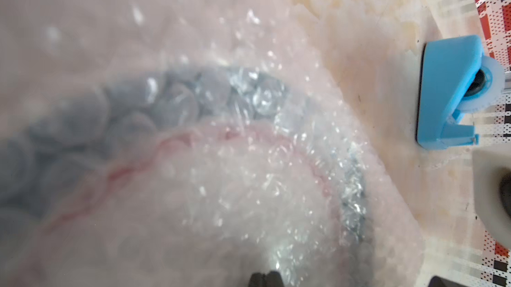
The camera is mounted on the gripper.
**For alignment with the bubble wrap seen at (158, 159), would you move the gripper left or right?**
Left, that's it.

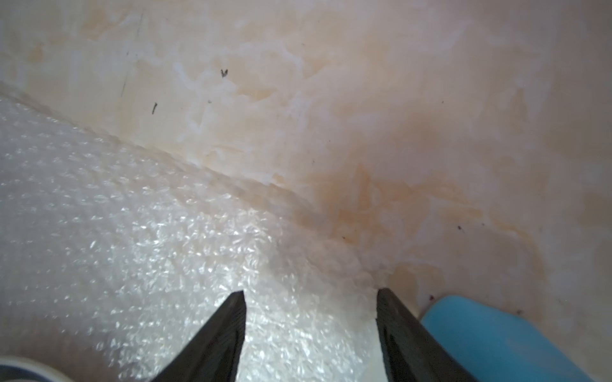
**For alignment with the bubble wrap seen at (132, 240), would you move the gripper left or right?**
Left, that's it.

